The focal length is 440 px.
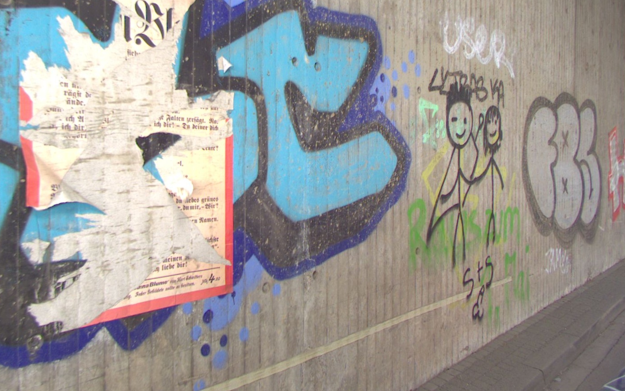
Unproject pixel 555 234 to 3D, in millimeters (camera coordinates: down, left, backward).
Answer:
(369, -2490, -4958)

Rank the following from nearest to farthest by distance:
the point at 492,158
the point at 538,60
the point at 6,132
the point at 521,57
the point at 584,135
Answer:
the point at 6,132
the point at 492,158
the point at 521,57
the point at 538,60
the point at 584,135

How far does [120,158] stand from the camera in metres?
1.51

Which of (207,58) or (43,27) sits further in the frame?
(207,58)

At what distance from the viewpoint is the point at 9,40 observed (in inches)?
47.6

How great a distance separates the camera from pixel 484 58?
3624 mm

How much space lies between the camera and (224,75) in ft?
5.41

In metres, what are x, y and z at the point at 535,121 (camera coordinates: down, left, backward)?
(-0.70, -2.12, -4.52)

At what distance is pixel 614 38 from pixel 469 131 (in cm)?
483

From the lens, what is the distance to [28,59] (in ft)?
3.80

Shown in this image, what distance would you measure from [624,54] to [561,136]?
3269mm

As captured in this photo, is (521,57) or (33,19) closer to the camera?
(33,19)

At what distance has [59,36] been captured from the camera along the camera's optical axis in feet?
4.32

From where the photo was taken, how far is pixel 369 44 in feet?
8.16

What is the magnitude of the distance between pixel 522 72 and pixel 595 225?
3.10 meters

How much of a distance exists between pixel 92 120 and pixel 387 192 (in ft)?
5.81

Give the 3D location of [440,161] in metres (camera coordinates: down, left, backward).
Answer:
(-0.23, -0.86, -3.16)

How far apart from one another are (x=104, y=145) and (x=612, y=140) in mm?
7383

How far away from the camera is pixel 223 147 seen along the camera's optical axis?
1.59 metres

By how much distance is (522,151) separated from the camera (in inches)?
170

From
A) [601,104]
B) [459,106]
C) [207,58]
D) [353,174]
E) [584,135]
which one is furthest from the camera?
[601,104]

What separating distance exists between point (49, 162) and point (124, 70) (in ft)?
1.15

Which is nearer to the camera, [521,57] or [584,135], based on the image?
[521,57]
